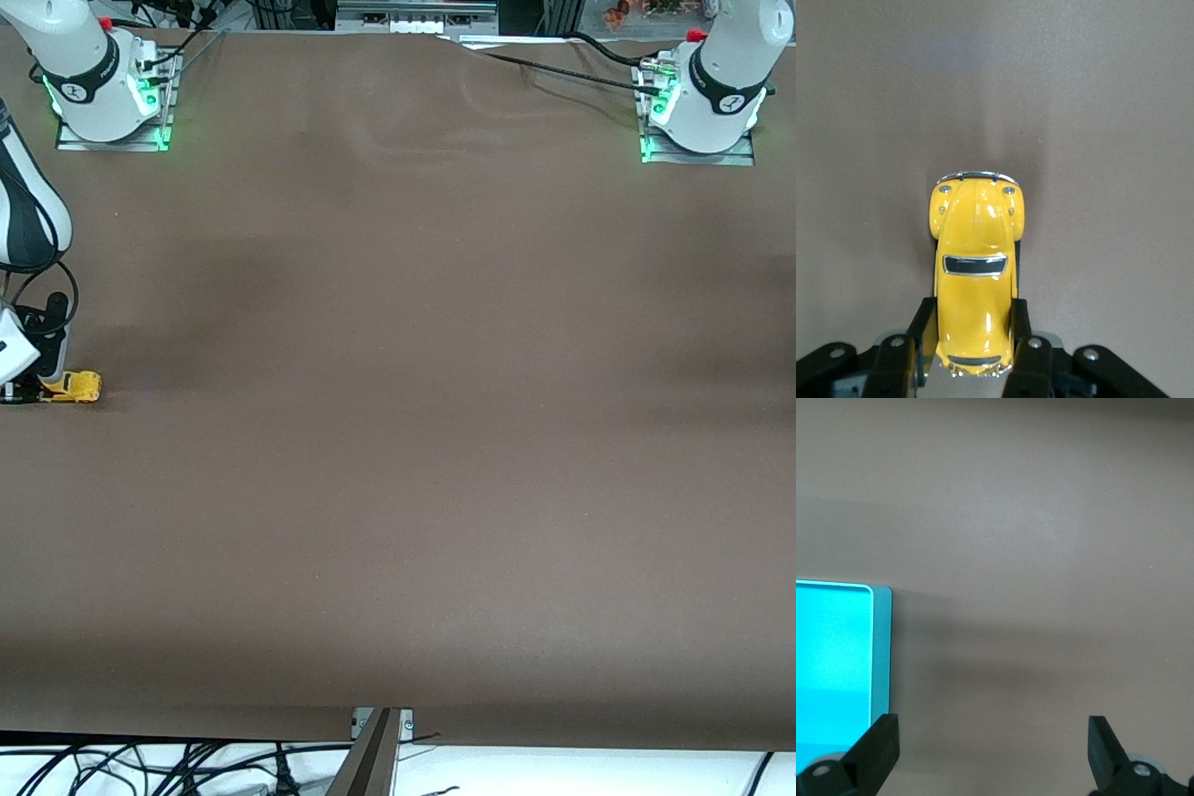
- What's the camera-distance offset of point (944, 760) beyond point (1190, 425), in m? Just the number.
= 0.084
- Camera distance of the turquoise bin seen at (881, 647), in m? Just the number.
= 0.525
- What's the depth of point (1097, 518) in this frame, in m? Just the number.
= 0.545
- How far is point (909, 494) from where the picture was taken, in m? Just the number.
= 0.556
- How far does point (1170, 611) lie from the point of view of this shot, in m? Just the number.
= 0.556
